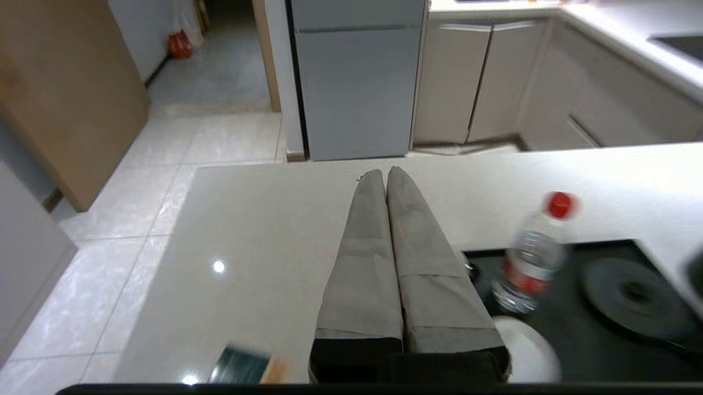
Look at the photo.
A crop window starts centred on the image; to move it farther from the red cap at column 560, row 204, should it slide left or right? Left
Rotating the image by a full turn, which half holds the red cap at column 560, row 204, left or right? Right
